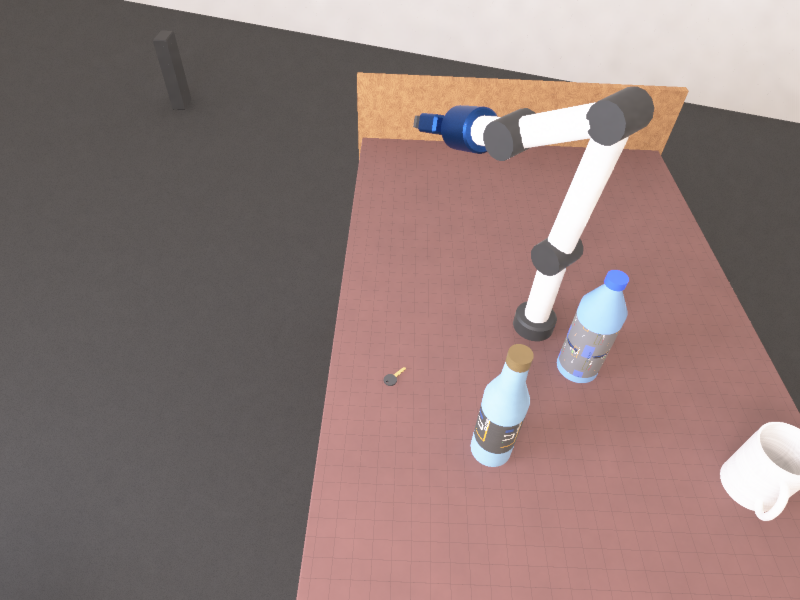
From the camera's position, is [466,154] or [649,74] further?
[649,74]

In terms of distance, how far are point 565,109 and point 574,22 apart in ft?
8.367

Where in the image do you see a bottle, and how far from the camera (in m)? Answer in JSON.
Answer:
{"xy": [594, 329], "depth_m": 0.804}

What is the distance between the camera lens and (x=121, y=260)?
6.405 feet

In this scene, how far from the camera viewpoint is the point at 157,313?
5.869ft

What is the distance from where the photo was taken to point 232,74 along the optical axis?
9.717 feet

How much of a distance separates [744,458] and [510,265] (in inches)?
20.13

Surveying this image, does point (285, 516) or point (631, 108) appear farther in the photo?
point (285, 516)

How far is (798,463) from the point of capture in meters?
0.744

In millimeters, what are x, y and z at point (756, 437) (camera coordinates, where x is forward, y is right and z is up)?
(722, 472, -182)

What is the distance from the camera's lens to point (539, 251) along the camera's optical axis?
832mm

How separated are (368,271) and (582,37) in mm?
2457

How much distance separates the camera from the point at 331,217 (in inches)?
84.86

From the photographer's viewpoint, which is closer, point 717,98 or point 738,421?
point 738,421

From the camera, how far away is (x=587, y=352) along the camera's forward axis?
84.1 cm

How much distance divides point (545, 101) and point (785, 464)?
0.912 m

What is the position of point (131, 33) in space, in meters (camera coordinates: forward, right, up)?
(3.284, -1.618, 1.606)

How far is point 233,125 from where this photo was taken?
2.603 m
